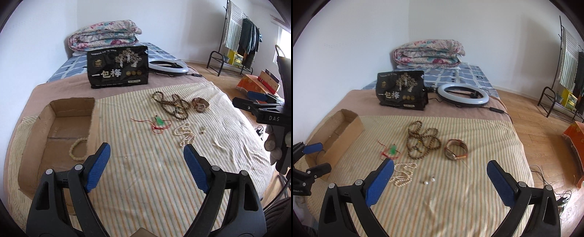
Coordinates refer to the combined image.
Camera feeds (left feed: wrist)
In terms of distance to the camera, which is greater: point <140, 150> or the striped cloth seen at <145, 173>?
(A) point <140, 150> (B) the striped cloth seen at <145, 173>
(A)
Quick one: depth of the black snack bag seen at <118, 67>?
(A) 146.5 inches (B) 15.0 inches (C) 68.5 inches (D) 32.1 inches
(B)
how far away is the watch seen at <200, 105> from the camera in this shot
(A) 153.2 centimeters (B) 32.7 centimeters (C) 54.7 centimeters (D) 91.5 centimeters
(B)
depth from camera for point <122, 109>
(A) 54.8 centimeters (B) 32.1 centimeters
(B)
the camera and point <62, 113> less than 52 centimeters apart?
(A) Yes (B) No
(A)
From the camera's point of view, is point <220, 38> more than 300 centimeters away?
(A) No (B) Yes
(A)
